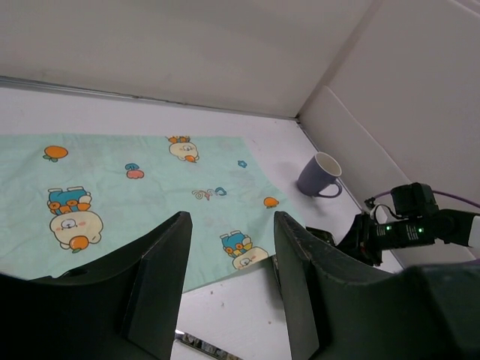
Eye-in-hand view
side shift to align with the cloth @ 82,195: 10 in left
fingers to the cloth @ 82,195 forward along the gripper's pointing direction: 8 in
